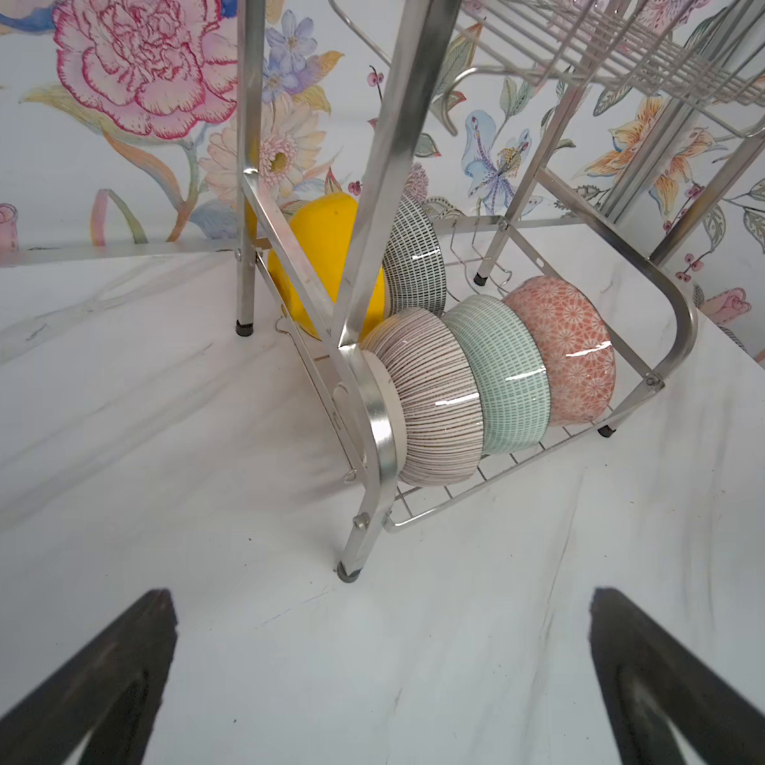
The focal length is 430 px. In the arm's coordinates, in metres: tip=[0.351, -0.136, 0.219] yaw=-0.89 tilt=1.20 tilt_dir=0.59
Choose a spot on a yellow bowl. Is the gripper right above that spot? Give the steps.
Yellow bowl: at (323, 221)
Where the gripper would land: (294, 720)
Gap right in the picture ≈ -0.025 m (measured in the arm's xy plane; from this camera angle, the point appears right of the landing spot)
Gap up in the picture ≈ 0.248 m
Picture right, in the arm's axes = (cos(yaw), sin(yaw)) = (cos(-0.89), sin(-0.89)) = (0.629, -0.777)
Picture up, in the arm's axes = (-sin(yaw), cos(yaw)) = (0.777, 0.629)
Move = gap right × picture right + gap up × picture up = -0.025 × (0.629, -0.777) + 0.248 × (0.777, 0.629) = (0.177, 0.175) m
New position = tip + move = (0.351, -0.136) + (0.177, 0.175) = (0.528, 0.039) m
Distance to move = √(0.177² + 0.175²) = 0.249 m
Lined up (within 0.02 m)? 0.249 ≥ 0.02, so no
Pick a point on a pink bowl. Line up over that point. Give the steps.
Pink bowl: at (561, 320)
Where the gripper would land: (294, 720)
Gap right in the picture ≈ 0.146 m
Gap up in the picture ≈ 0.198 m
Picture right, in the arm's axes = (cos(yaw), sin(yaw)) = (cos(-0.89), sin(-0.89)) = (0.629, -0.777)
Picture up, in the arm's axes = (-sin(yaw), cos(yaw)) = (0.777, 0.629)
Move = gap right × picture right + gap up × picture up = 0.146 × (0.629, -0.777) + 0.198 × (0.777, 0.629) = (0.246, 0.011) m
New position = tip + move = (0.351, -0.136) + (0.246, 0.011) = (0.597, -0.125) m
Distance to move = √(0.246² + 0.011²) = 0.246 m
Lined up before moving (within 0.02 m)? 0.246 ≥ 0.02, so no
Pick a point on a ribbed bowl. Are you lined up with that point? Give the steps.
Ribbed bowl: at (412, 343)
Where the gripper would land: (294, 720)
Gap right in the picture ≈ 0.035 m
Gap up in the picture ≈ 0.149 m
Picture right, in the arm's axes = (cos(yaw), sin(yaw)) = (cos(-0.89), sin(-0.89)) = (0.629, -0.777)
Picture up, in the arm's axes = (-sin(yaw), cos(yaw)) = (0.777, 0.629)
Move = gap right × picture right + gap up × picture up = 0.035 × (0.629, -0.777) + 0.149 × (0.777, 0.629) = (0.138, 0.067) m
New position = tip + move = (0.351, -0.136) + (0.138, 0.067) = (0.489, -0.069) m
Distance to move = √(0.138² + 0.067²) = 0.153 m
Lined up (within 0.02 m)? 0.153 ≥ 0.02, so no
